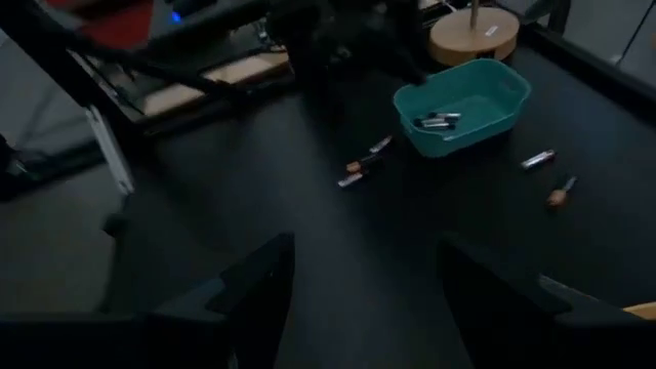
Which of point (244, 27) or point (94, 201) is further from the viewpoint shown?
point (244, 27)

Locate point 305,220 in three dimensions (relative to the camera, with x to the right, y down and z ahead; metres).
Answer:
(-0.033, 0.045, 0.438)

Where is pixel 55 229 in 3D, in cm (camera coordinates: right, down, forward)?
(-46.0, 7.1, 55.4)

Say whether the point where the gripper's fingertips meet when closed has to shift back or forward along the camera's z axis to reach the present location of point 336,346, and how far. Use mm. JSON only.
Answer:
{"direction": "forward", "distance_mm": 223}

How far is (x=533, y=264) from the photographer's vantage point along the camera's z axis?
1.104 feet

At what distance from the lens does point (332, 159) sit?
49.6 centimetres

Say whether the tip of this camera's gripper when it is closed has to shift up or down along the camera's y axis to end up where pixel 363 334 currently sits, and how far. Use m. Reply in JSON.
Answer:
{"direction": "down", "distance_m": 0.130}

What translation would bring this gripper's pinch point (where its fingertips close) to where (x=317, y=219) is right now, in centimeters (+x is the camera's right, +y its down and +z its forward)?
(-2.9, 2.5, 32.6)

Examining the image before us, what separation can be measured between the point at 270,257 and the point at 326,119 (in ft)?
1.608

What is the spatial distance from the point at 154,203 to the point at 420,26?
0.459 metres

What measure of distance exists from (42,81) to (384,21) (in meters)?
4.163

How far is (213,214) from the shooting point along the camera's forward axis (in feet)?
1.587

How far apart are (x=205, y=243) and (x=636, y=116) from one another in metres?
0.580

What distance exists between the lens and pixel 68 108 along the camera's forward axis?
2773 mm

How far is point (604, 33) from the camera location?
5.693 ft

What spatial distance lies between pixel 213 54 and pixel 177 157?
348 mm

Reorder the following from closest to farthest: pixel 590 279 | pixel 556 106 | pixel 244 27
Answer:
pixel 590 279 → pixel 556 106 → pixel 244 27

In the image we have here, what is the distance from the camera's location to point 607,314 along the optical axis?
57 mm

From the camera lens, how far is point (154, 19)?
2.881ft

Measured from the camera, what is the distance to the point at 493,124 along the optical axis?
1.367 ft

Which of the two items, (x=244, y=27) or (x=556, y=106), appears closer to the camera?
(x=556, y=106)

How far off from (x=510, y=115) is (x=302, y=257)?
0.311 m

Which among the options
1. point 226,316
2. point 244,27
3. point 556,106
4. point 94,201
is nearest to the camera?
point 226,316

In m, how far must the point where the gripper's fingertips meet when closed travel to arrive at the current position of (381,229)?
0.300

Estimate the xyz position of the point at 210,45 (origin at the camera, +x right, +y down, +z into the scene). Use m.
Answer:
(-0.307, -0.358, 0.848)

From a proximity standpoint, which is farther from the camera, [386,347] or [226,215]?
[226,215]

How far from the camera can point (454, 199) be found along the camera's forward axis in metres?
0.405
